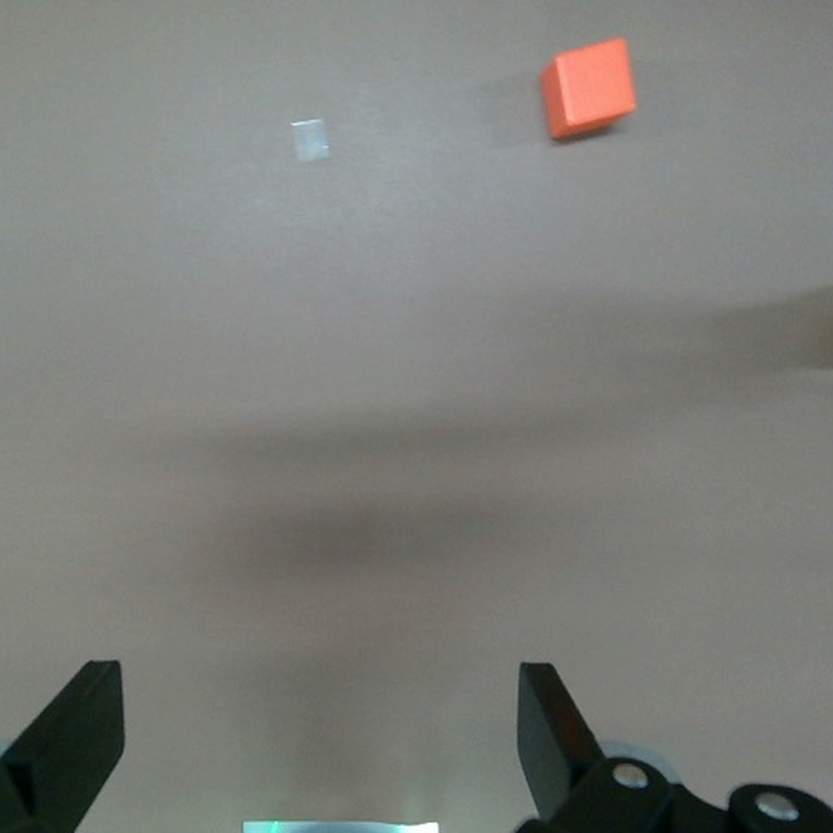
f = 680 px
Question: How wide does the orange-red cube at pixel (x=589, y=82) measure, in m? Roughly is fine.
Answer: 0.06m, roughly.

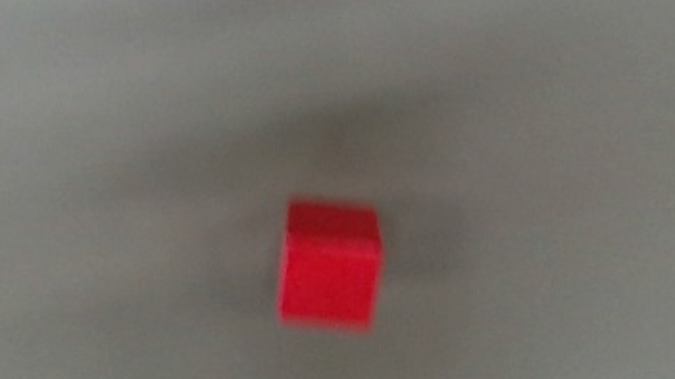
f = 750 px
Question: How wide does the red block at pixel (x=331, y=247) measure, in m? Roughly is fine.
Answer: 0.05m, roughly.

